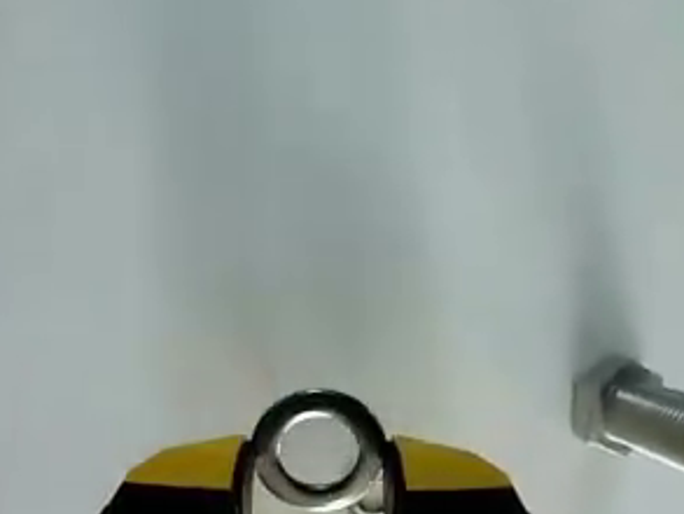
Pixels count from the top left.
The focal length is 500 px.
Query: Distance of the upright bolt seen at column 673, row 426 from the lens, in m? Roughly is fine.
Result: 0.10 m.
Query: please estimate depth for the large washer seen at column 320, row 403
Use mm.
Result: 129 mm.
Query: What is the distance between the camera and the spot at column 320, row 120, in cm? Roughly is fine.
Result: 16 cm.
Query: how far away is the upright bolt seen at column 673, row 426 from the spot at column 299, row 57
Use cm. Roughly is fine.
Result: 16 cm.
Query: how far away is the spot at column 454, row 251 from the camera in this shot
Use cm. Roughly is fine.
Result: 15 cm.
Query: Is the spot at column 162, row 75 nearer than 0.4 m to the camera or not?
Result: Yes.
